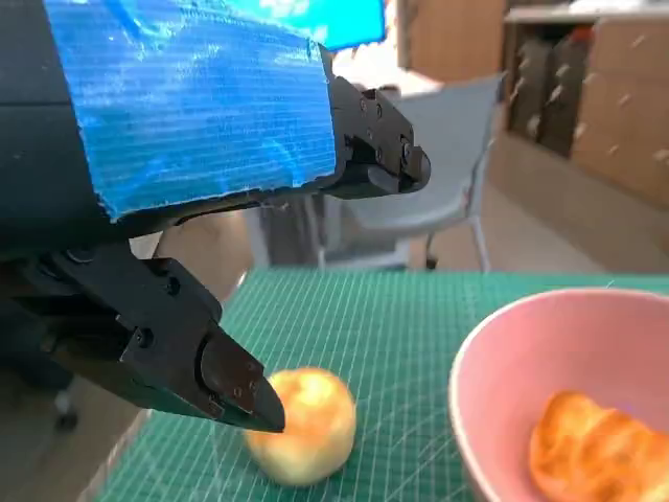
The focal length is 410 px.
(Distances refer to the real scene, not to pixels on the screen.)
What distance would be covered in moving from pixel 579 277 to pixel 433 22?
10.872ft

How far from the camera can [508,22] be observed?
283.0 centimetres

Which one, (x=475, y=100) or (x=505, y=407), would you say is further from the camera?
(x=475, y=100)

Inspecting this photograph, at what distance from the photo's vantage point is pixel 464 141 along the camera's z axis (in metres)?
0.942

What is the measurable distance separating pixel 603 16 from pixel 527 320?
2467 millimetres

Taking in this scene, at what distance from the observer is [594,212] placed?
191.2cm

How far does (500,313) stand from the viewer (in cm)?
24.9

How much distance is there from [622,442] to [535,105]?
2.935 m

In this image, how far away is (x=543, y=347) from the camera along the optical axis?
0.866ft

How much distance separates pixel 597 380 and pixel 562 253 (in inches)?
62.11

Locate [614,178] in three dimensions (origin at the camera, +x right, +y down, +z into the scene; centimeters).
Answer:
(144.8, -38.8, 209.2)

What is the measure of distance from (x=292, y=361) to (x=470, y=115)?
0.753 meters

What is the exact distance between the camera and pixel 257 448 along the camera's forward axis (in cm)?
26.1

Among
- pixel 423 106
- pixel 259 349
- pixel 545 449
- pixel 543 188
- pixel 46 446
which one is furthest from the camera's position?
pixel 543 188

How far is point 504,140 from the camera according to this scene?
9.766 feet

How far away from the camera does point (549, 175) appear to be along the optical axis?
235.6cm

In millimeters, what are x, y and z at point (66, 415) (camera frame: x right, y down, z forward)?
(-841, 511, 1279)

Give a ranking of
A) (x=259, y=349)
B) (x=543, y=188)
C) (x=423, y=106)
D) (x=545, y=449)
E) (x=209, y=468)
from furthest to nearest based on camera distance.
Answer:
1. (x=543, y=188)
2. (x=423, y=106)
3. (x=259, y=349)
4. (x=209, y=468)
5. (x=545, y=449)

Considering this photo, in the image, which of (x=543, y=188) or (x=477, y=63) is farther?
(x=477, y=63)

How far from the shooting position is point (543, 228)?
5.993ft

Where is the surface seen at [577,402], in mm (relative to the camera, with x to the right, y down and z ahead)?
(135, 82, 225)

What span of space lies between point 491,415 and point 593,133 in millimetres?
2474

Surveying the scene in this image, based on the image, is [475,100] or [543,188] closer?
[475,100]
